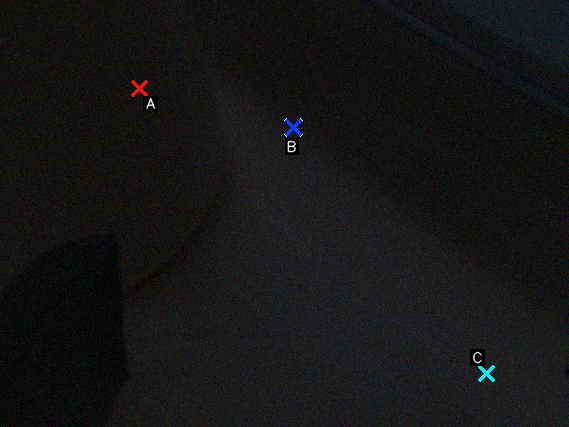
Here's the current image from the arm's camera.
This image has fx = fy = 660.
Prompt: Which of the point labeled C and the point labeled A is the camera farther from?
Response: Given the point labeled C and the point labeled A, the farther one from the lens is the point labeled C.

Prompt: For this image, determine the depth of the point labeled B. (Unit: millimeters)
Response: The point labeled B lies at roughly 186mm from the camera.

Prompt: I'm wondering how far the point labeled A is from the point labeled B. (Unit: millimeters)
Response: Measured in 3D, the distance from the point labeled B to the point labeled A is 72mm.

